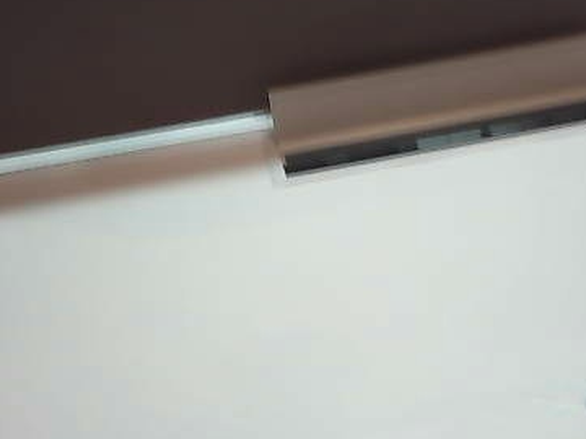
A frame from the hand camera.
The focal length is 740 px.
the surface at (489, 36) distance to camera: 0.779 meters
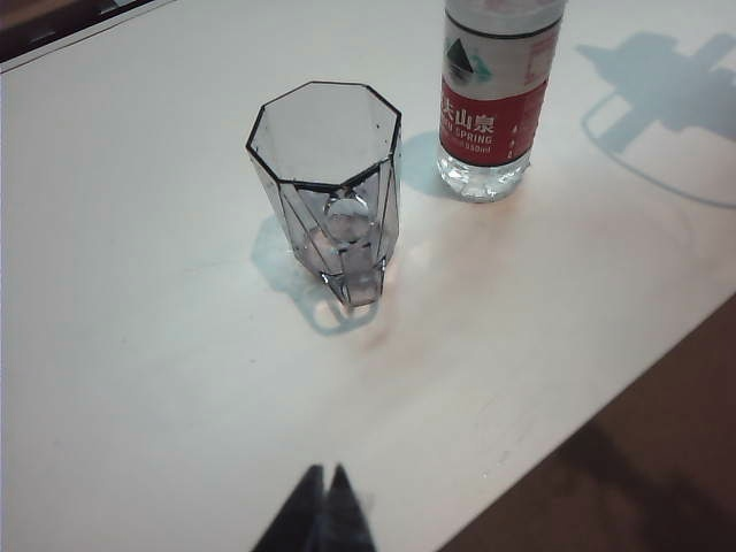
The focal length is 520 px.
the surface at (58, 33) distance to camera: 0.517 meters
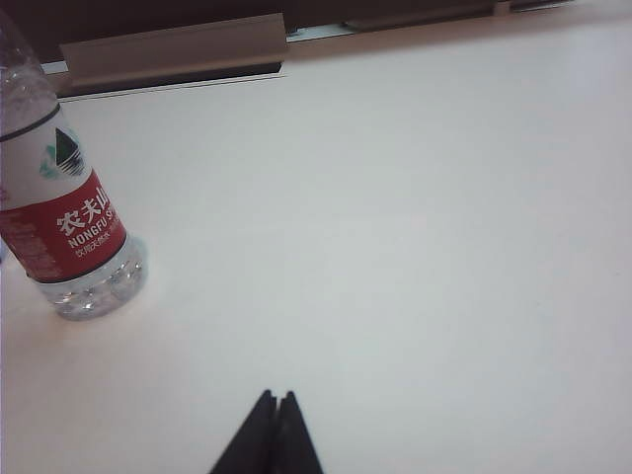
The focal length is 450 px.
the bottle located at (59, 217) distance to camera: 0.244 meters
